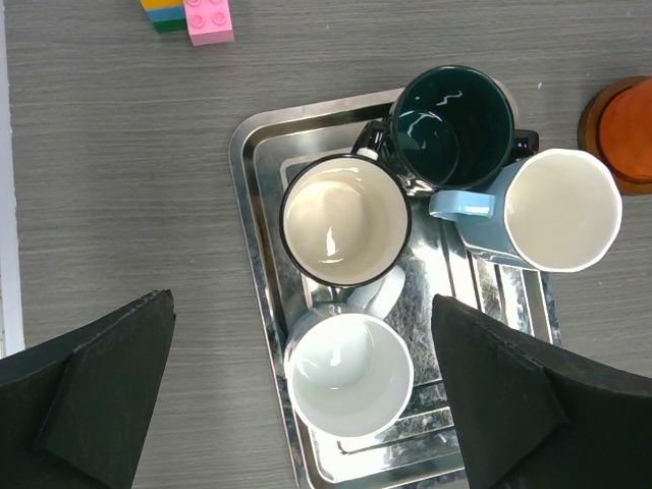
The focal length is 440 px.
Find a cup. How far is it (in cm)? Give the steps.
Position in the image: (538, 223)
Endpoints: (510, 166), (551, 271)
Span in the image = sqrt((551 - 510)^2 + (271 - 166)^2) = 113 px
Real span: about 7.5 cm
Distance from the camera = focal length * real span / span in the image = 440 * 7.5 / 113 = 29.2 cm
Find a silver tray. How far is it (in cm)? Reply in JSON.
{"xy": [409, 457], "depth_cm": 39.6}
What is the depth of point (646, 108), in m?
0.344
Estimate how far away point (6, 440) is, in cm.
6.7
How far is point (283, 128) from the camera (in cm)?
38.0
